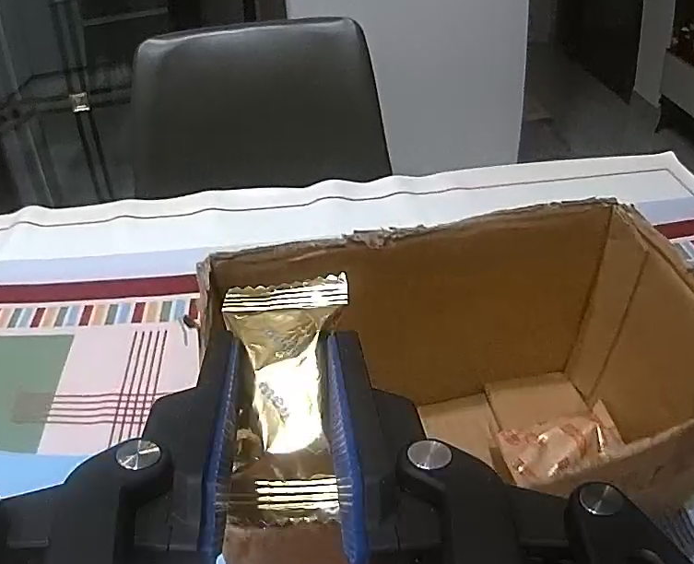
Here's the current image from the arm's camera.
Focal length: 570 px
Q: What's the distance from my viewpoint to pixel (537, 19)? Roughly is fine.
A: 10 ft
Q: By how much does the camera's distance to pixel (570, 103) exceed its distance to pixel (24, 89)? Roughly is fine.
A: 4 ft
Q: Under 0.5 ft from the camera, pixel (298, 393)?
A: yes
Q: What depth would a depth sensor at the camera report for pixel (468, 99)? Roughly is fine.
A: 4 ft
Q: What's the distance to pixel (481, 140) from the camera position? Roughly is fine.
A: 5 ft
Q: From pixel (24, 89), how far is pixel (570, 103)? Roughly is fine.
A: 8 ft
